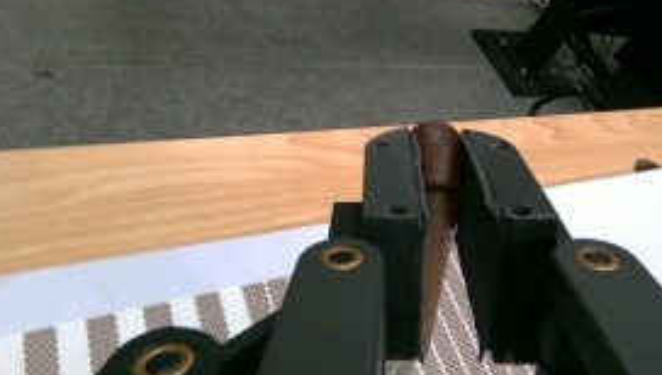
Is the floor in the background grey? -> Yes, it is.
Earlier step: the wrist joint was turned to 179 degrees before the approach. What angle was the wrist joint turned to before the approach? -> 179 degrees
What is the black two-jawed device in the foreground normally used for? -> It is used to grasp and hold things.
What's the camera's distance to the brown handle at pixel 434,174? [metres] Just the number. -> 0.105
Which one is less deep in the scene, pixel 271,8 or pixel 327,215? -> pixel 327,215
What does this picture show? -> A black gripper holds a slim brown wooden object over a table with a striped mat and a white surface on it.
